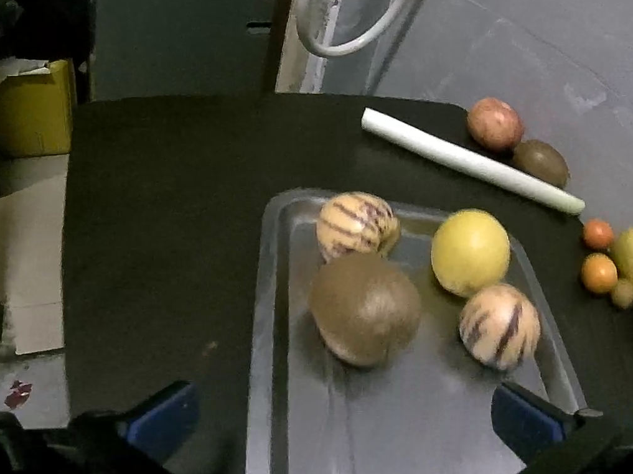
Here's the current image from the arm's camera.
Which side of the orange fruit at (597,273), left or right in the camera view, faces away from the kiwi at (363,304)?
a: left
b: right
Answer: b: right
Would a gripper nudging the orange fruit at (597,273) straight to the image's closest side edge push it left or right?
a: left
b: right
Answer: b: right
